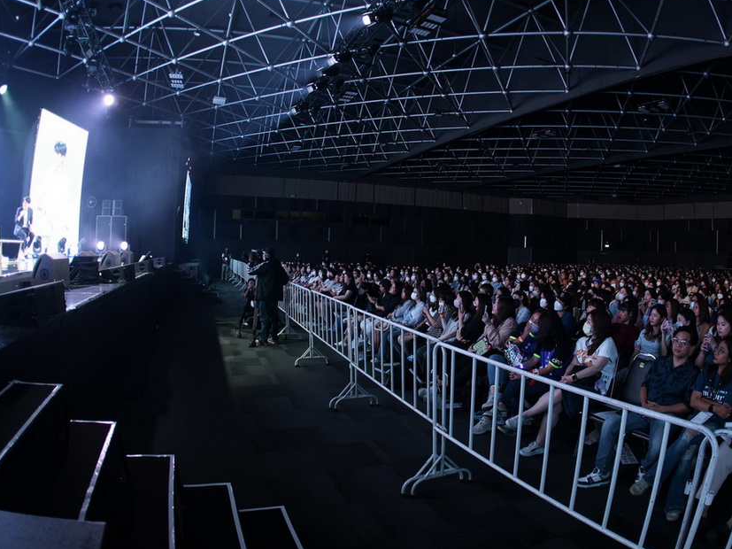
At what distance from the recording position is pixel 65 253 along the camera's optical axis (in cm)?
1512

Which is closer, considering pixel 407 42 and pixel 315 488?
pixel 315 488

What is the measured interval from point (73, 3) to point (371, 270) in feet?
35.5

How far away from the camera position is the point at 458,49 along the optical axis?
16.7m

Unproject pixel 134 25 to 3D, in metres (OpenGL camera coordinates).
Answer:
(-6.87, 7.53, -15.90)

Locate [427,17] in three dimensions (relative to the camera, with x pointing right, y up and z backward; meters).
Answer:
(1.54, 6.30, -12.00)

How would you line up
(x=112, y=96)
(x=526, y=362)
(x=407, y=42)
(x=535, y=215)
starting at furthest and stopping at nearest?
(x=535, y=215), (x=112, y=96), (x=407, y=42), (x=526, y=362)

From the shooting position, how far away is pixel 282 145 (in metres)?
30.1

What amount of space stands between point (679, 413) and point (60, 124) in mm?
17047

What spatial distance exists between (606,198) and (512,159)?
60.5 feet

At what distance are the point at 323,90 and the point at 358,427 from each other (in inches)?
557

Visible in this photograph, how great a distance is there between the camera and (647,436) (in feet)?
13.9

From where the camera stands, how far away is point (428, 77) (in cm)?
1887

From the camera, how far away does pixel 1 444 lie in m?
2.30

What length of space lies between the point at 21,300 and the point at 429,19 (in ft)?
36.6

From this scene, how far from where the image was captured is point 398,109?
22119 mm

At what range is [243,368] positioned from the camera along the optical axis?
8218mm

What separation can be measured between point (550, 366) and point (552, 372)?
6 centimetres

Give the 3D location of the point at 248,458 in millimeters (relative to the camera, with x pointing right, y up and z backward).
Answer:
(-1037, -1660, -4798)

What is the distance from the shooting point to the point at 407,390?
23.0 ft

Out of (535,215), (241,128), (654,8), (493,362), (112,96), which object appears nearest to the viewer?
(493,362)

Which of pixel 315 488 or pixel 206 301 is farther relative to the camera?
pixel 206 301

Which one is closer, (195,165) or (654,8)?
(654,8)
